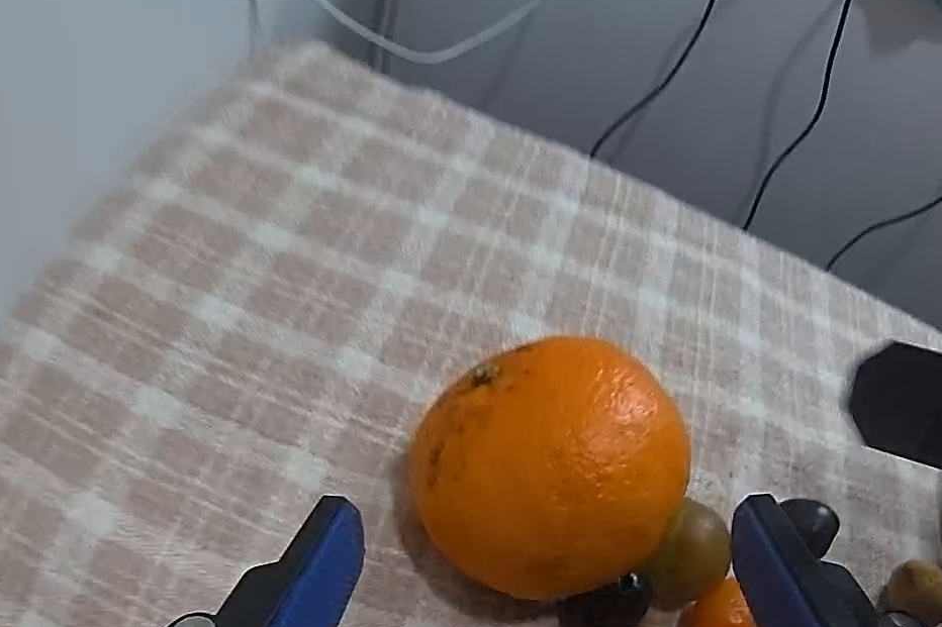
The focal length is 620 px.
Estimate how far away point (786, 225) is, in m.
0.519
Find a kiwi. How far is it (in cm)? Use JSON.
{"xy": [690, 553], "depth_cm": 16.8}
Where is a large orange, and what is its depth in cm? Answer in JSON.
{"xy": [551, 464], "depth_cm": 12.9}
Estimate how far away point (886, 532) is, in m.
0.229
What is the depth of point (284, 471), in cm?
16.1
